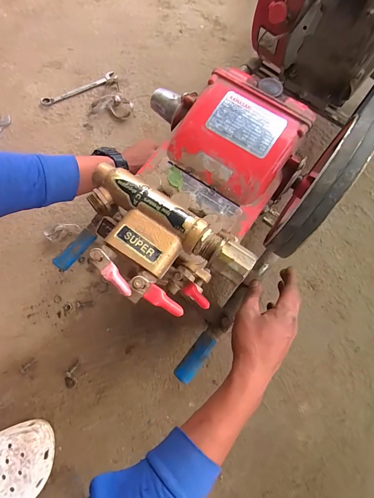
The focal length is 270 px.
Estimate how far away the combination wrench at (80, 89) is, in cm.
62.6
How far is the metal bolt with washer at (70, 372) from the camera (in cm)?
47.8
